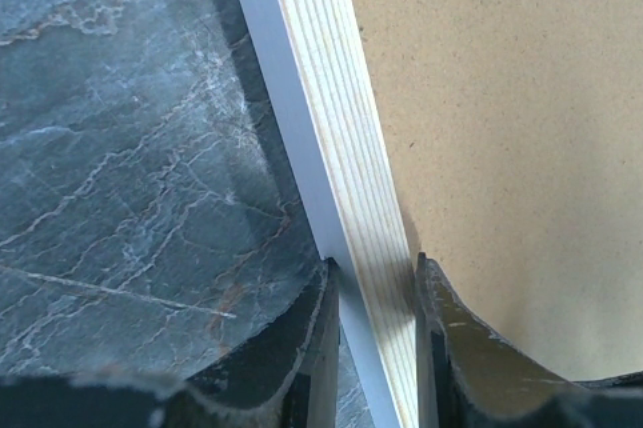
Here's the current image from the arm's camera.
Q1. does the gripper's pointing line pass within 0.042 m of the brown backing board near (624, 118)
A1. nope

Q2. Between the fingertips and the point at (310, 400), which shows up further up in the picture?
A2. the fingertips

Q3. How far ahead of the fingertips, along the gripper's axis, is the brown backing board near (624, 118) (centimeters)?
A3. 6.2

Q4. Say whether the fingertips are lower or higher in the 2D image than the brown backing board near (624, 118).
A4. lower

